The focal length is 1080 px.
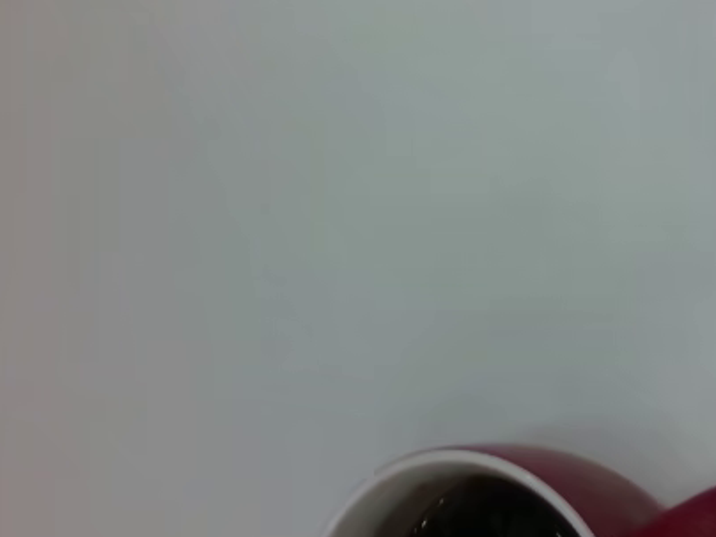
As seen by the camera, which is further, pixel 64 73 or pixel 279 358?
pixel 64 73

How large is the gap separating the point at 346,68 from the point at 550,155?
88 mm

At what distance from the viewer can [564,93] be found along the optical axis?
0.35 meters

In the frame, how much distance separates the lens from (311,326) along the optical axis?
0.37 metres

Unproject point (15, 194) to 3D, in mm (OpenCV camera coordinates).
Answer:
(-142, -31, 450)

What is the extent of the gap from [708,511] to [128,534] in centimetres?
21.7

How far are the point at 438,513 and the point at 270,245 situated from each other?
13.1 cm

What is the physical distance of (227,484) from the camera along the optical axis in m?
0.37

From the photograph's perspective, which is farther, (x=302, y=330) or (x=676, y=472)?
(x=302, y=330)

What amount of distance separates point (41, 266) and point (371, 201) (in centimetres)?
14.6

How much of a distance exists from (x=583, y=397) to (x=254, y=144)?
0.513 ft

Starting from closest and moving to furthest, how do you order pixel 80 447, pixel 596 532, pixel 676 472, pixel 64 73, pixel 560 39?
pixel 596 532 → pixel 676 472 → pixel 560 39 → pixel 80 447 → pixel 64 73

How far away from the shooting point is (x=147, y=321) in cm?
40.1

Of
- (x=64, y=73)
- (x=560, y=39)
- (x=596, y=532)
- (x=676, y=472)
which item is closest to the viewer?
(x=596, y=532)

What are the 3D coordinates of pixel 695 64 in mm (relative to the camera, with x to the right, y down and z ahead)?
(103, -63, 330)

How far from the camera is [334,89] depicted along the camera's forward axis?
38.9cm

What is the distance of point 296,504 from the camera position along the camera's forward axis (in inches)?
13.96

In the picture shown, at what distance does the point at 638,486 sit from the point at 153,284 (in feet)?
0.64

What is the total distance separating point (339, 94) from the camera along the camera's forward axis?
0.39 metres

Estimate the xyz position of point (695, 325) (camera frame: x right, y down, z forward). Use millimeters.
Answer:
(97, 16, 311)

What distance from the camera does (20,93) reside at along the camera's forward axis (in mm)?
463

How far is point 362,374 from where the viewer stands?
13.98 inches

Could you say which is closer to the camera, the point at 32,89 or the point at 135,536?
the point at 135,536
